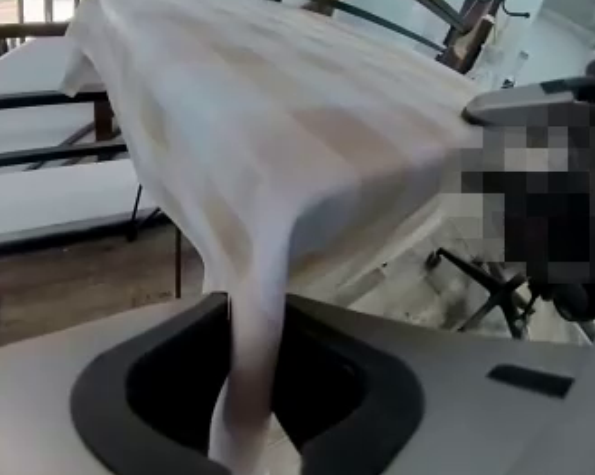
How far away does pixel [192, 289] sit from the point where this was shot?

73.1 centimeters

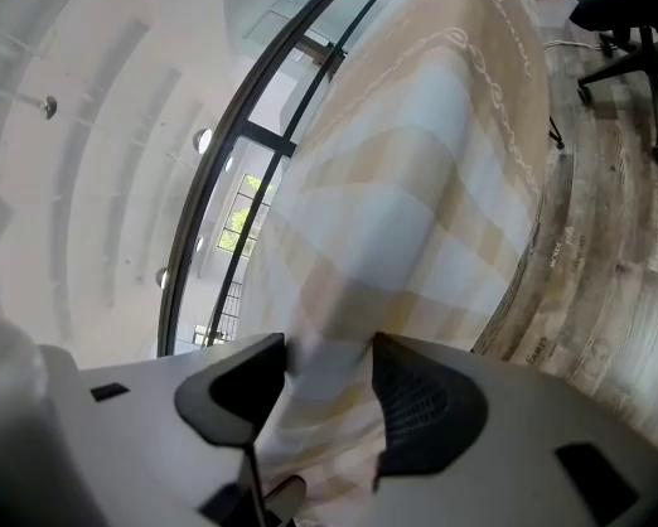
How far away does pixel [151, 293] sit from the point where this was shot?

364.7 centimeters

